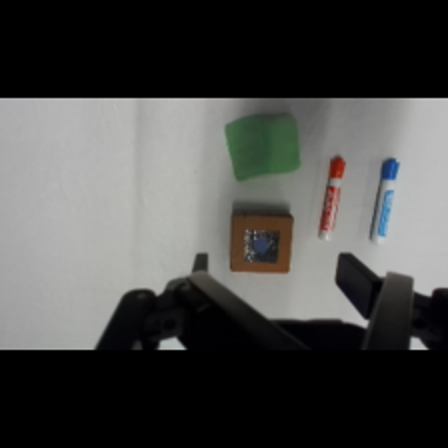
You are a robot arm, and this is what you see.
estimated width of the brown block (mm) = 88
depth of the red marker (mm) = 361
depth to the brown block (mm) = 361
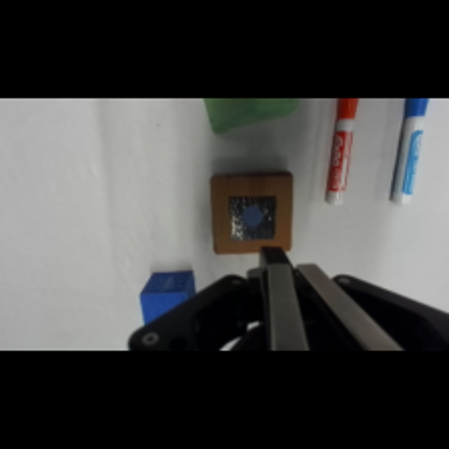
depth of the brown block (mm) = 276
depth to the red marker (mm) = 285
